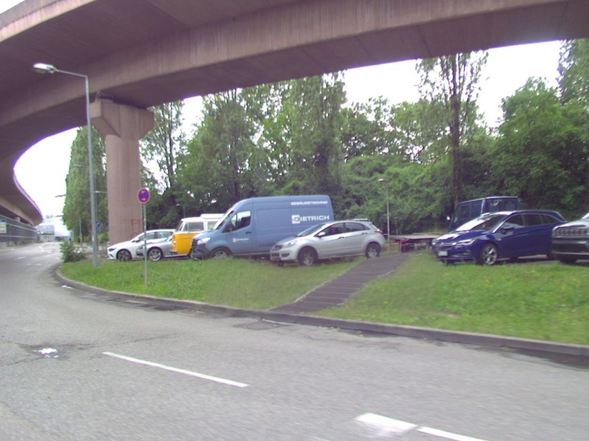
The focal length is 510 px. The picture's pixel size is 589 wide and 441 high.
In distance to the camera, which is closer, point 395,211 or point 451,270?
point 451,270

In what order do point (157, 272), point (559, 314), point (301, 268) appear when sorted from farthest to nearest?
1. point (157, 272)
2. point (301, 268)
3. point (559, 314)

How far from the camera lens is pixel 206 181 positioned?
51.2 metres

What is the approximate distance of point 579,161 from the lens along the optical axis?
33866 mm

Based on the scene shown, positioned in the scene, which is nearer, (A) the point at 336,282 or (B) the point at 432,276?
(A) the point at 336,282

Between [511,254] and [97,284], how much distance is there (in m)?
13.0

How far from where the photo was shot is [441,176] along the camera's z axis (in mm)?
38414

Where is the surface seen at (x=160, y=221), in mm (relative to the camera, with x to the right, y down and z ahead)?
(-15471, 72, 59457)

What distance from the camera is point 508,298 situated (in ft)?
30.7

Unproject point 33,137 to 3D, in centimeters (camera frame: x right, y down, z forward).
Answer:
(-2112, -648, 4208)

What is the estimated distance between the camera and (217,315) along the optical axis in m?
11.0

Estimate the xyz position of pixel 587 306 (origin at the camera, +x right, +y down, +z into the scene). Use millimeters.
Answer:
(4974, 1414, 8522)

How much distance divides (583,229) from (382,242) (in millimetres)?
7546

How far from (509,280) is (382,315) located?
3.43m

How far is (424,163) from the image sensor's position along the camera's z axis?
150 ft

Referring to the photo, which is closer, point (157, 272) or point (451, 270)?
point (451, 270)

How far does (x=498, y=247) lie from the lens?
45.0 ft

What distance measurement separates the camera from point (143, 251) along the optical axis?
2405cm

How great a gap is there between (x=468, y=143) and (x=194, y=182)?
26119mm

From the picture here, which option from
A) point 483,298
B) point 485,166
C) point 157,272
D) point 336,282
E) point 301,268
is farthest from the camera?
point 485,166

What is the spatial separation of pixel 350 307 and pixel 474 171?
29.1 meters

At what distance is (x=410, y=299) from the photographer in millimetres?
10023

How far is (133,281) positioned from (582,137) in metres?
25.5
